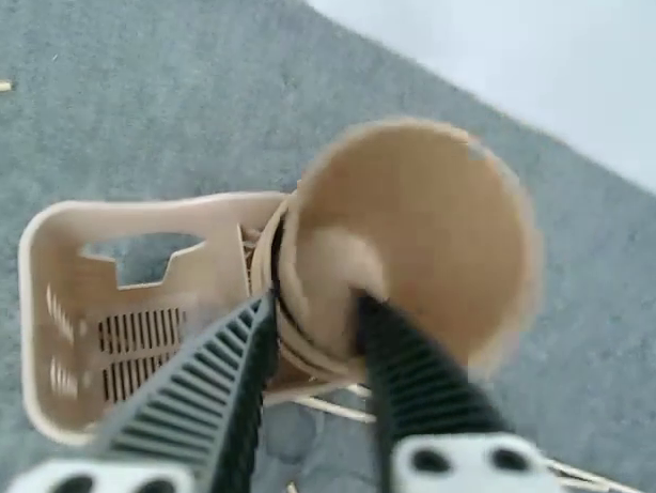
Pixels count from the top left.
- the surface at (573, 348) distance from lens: 40 centimeters
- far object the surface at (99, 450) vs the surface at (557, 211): the surface at (557, 211)
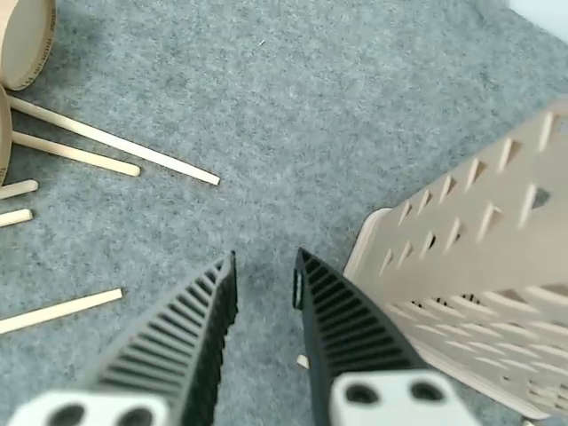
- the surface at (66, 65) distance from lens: 19 centimeters
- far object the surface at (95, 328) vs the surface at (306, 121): the surface at (306, 121)
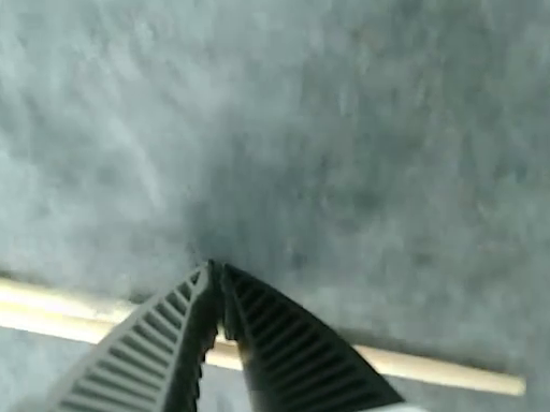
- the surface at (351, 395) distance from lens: 9 centimeters
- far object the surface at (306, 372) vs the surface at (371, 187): the surface at (371, 187)
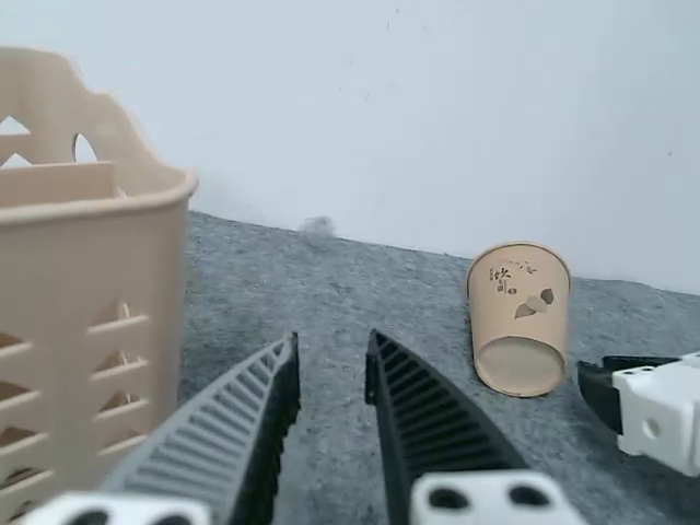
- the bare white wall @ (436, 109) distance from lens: 35 centimeters
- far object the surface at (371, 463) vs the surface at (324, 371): the surface at (324, 371)
